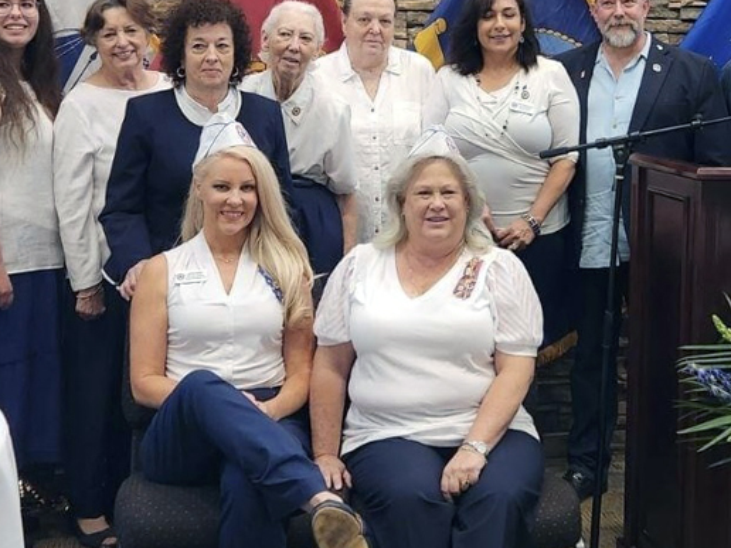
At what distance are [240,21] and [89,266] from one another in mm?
753

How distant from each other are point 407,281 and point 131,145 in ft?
2.73

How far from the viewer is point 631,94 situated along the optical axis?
325 centimetres

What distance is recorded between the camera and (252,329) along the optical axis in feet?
7.82

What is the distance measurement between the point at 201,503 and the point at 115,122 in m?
1.22

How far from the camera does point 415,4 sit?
384 cm

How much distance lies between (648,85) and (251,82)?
113 cm

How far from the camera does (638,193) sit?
2.62m

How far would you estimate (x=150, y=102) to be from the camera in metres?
2.76

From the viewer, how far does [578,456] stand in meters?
3.45

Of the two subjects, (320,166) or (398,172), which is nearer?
(398,172)

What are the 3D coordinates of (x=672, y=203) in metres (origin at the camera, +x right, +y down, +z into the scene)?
(0.66, -0.15, 2.42)

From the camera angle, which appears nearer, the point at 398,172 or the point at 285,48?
the point at 398,172

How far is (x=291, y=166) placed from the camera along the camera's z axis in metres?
3.00

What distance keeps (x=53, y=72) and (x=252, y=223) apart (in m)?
0.94

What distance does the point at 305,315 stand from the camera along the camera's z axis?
8.00ft

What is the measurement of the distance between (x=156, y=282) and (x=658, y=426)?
3.86 ft

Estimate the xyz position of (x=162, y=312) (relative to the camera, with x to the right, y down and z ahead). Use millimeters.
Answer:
(-435, 82, 2368)

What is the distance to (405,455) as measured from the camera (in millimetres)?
2203

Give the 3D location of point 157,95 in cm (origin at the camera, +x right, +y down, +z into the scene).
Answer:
(-52, -45, 277)

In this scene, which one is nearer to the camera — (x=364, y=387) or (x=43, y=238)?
(x=364, y=387)
